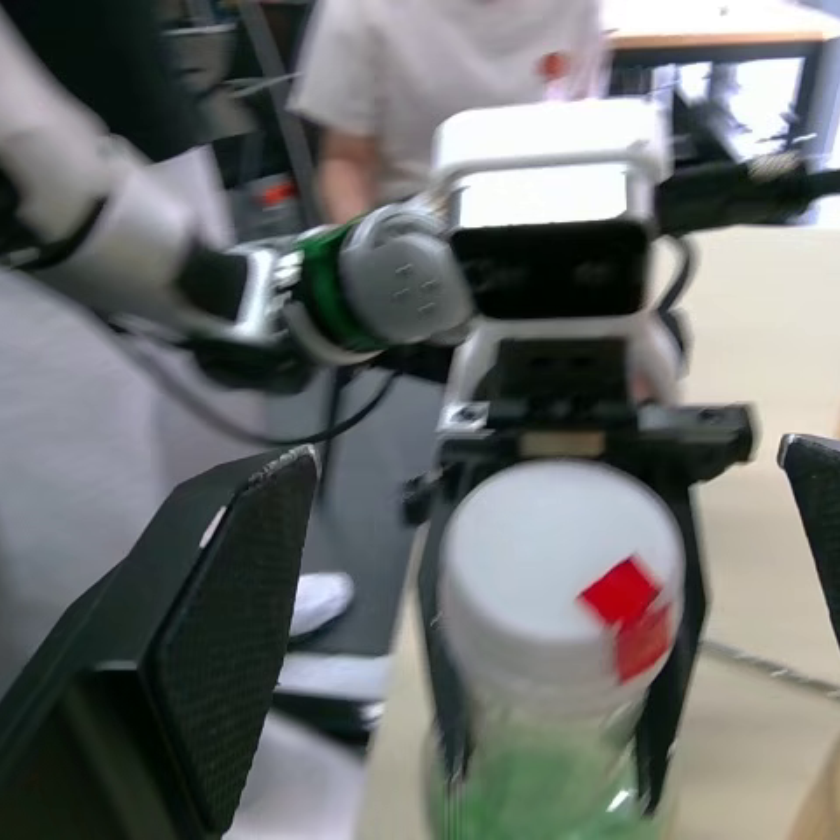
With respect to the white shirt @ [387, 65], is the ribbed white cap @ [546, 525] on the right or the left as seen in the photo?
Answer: right
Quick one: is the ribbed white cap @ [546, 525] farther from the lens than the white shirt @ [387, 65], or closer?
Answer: closer
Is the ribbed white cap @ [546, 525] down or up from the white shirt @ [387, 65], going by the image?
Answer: down
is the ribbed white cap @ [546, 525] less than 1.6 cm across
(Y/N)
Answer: N
